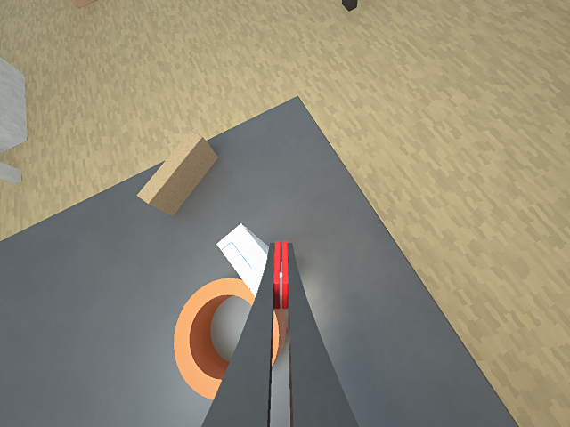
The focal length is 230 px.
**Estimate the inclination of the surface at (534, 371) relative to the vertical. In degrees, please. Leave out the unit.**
90

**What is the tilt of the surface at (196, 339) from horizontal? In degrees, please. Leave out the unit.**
90

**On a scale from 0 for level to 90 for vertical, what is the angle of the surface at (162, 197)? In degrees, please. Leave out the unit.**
90

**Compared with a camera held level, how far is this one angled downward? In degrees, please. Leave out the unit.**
70

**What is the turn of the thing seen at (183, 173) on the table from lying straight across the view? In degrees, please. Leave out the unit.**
57

